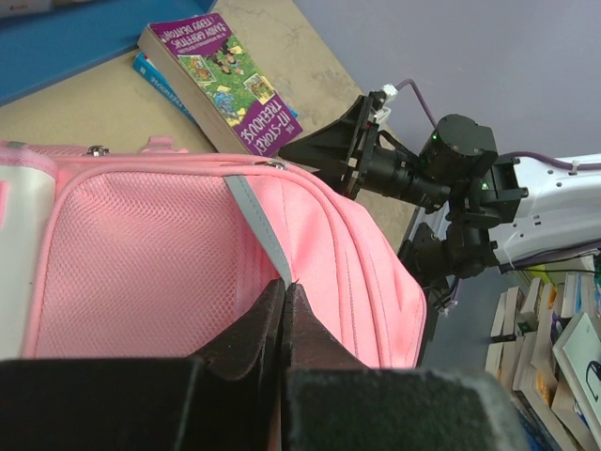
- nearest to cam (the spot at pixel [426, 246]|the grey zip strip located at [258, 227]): The grey zip strip located at [258, 227]
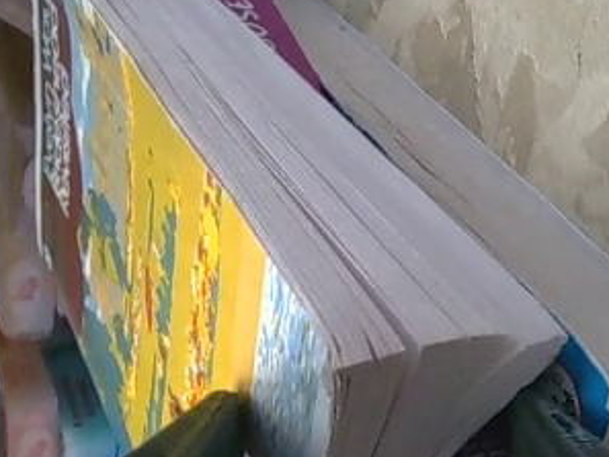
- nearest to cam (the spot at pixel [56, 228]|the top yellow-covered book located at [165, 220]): The top yellow-covered book located at [165, 220]
